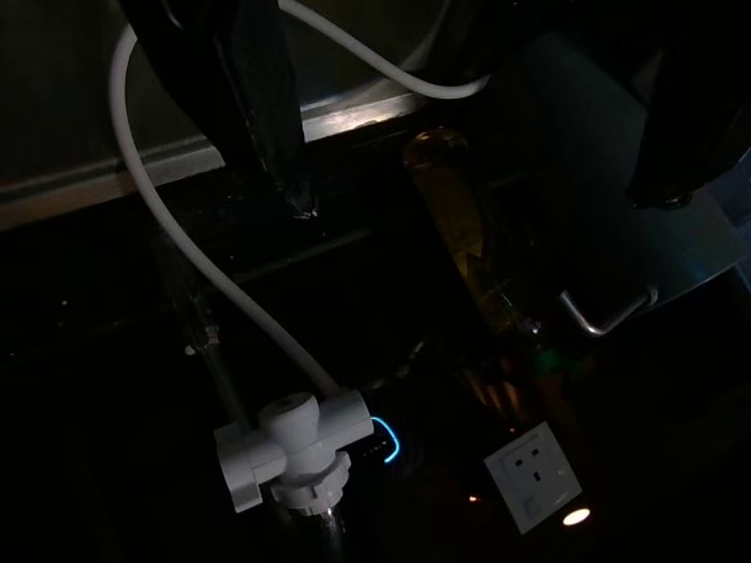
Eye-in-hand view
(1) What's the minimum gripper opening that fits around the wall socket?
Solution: 7.7 centimetres
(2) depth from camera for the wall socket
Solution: 53.1 centimetres
